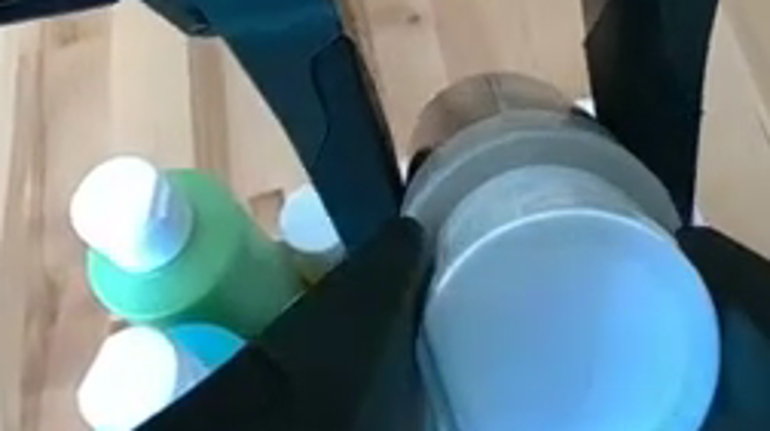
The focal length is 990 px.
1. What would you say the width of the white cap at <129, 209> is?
3.4 cm
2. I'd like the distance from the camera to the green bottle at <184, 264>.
28.7 cm
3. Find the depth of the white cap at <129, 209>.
27.3 cm
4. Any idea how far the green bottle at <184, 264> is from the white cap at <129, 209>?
2.5 cm
